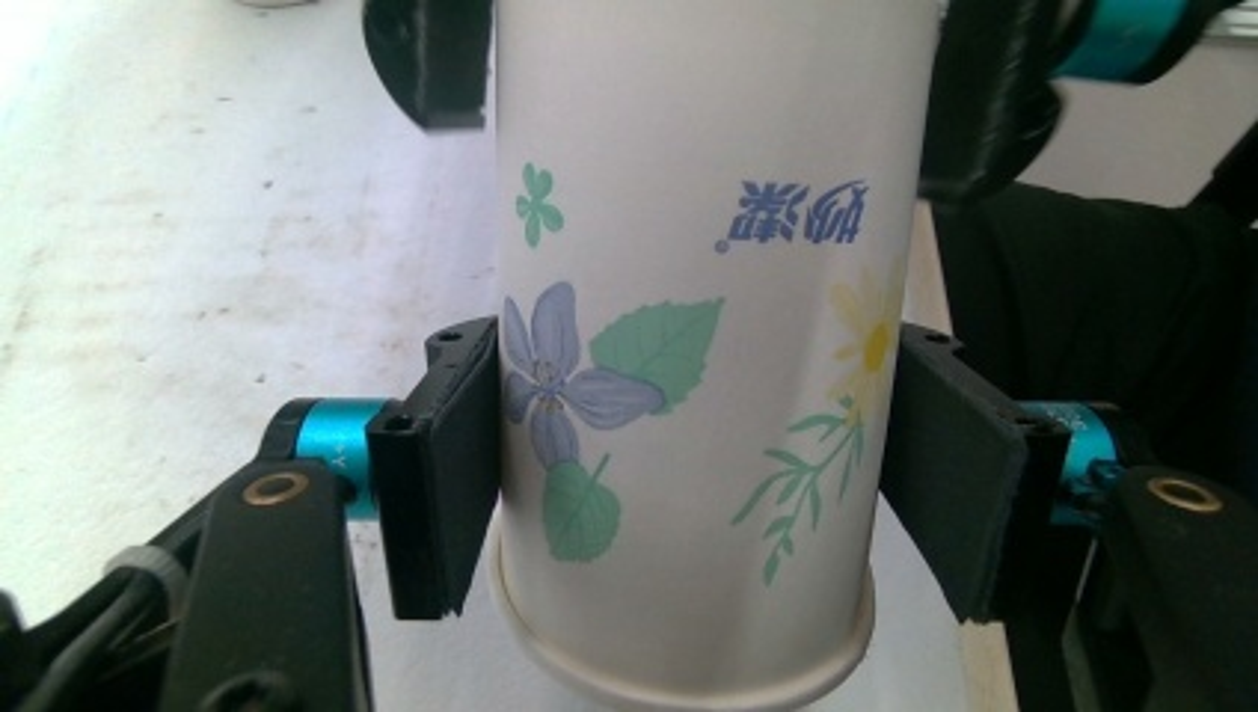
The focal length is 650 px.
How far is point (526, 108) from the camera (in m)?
0.066
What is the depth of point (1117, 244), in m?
0.292
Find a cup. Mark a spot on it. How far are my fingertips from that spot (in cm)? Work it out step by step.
Where the fingertips would meet: pixel (684, 398), depth ≈ 11.4 cm
Cup: pixel (698, 298), depth ≈ 6.3 cm
Forward = object depth − fingertip depth = 6.3 − 11.4 = -5.1 cm
Right of the fingertips ≈ -0.3 cm
Down from the fingertips ≈ -1.3 cm
Distance = √(forward² + right² + down²) = √((-5.1)² + (-0.3)² + (-1.3)²) = 5.3 cm
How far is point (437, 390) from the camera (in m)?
0.075
